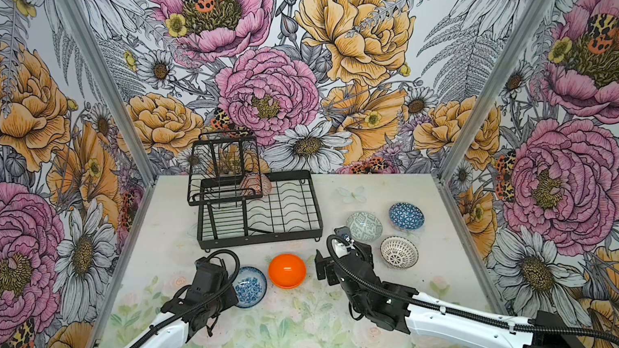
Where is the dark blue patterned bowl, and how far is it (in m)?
(406, 216), 1.090 m
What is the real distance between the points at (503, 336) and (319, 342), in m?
0.478
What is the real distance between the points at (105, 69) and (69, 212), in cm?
43.7
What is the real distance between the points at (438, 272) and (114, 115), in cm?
115.7
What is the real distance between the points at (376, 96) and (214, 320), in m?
0.837
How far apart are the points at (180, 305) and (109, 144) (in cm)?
64.4
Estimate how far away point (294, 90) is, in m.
0.999
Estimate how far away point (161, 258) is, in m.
1.008
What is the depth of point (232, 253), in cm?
75.8
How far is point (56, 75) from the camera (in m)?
0.760
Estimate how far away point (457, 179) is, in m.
1.204
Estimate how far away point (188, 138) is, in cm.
114.3
